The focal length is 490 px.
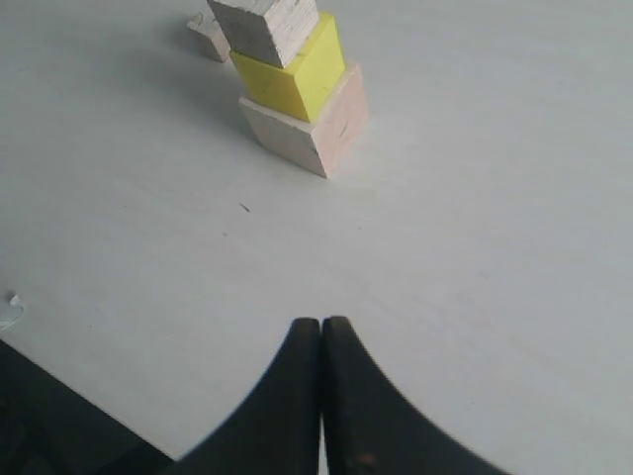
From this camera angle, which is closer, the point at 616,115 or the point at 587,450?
the point at 587,450

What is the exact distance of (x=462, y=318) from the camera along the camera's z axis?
1.284 ft

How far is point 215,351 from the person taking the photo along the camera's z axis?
1.389 feet

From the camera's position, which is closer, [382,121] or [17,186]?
[382,121]

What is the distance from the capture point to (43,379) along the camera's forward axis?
457 mm

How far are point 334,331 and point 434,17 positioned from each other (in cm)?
49.3

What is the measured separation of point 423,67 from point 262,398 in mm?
471

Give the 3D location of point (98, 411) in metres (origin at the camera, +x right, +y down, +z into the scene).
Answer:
(-0.191, 0.170, 0.434)

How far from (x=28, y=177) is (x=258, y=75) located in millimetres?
331

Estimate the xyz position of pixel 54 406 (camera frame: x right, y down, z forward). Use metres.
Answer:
(-0.242, 0.175, 0.458)

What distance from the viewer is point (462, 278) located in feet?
1.326

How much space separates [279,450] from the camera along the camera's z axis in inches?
2.58

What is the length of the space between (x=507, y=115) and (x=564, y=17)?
127 millimetres

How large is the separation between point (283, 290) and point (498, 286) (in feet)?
0.592

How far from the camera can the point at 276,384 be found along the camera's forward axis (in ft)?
0.280

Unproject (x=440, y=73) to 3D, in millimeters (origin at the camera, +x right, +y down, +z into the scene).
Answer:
(126, -145, 491)

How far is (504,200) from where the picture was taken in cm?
42.4

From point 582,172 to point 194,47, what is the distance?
17.03 inches

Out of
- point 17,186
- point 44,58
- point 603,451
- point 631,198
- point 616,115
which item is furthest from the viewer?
point 44,58

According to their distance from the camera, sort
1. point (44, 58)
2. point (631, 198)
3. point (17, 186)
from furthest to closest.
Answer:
point (44, 58) > point (17, 186) > point (631, 198)

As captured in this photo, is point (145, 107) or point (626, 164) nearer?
point (626, 164)

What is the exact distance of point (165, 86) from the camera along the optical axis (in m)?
0.560

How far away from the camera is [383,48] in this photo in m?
0.519
